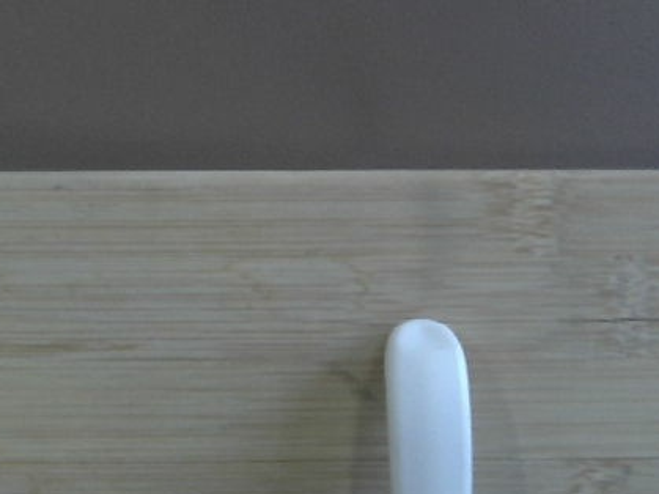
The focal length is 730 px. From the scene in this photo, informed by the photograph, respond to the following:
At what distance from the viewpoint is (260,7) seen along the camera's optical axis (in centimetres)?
17.8

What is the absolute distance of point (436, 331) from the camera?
5.91 inches

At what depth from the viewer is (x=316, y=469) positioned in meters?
0.160

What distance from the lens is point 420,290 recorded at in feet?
0.519

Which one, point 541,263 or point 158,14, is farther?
point 158,14

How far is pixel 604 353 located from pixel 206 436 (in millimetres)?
88

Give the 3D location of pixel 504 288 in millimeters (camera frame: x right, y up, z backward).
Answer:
(38, -9, -157)

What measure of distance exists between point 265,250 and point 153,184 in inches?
1.11

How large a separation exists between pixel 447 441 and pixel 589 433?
36mm

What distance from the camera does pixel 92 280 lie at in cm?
16.2

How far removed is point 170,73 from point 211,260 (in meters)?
0.050

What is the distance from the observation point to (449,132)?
0.578 ft

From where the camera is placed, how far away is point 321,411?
160 millimetres

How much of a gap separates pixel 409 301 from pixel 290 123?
54 millimetres

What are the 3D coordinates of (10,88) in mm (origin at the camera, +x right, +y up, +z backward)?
(-77, 38, -181)

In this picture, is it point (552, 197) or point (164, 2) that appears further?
point (164, 2)

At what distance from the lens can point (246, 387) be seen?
16.0cm

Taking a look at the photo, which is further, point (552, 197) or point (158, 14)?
point (158, 14)

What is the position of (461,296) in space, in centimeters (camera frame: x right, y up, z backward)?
(2.9, -1.1, -15.8)

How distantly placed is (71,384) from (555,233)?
0.110 meters

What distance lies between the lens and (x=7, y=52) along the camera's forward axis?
18.1 centimetres
